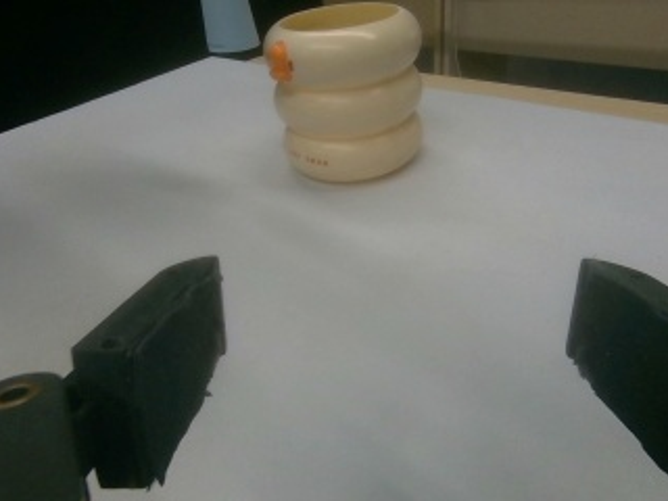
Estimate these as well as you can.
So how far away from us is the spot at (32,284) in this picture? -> 27.3 cm
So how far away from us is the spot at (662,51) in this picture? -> 130.9 cm
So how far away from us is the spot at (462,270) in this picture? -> 23.9 cm
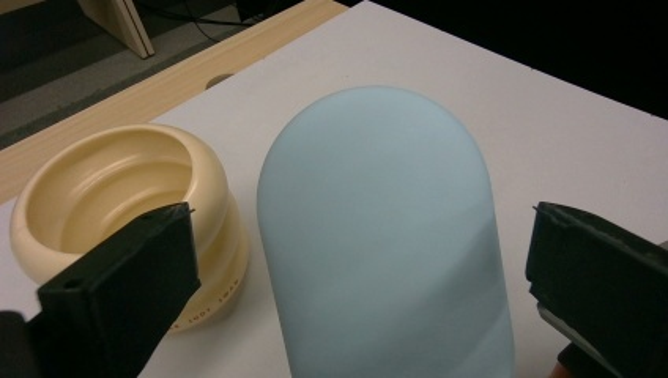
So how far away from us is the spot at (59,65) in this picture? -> 149.7 cm
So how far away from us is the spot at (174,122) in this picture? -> 34.7 cm
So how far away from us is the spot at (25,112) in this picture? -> 130.4 cm
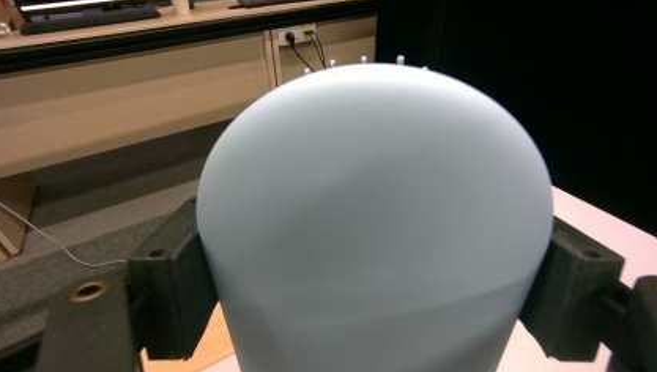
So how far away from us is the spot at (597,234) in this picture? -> 40.9 cm
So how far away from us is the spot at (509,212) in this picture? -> 6.8 cm
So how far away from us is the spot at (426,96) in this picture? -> 6.4 cm
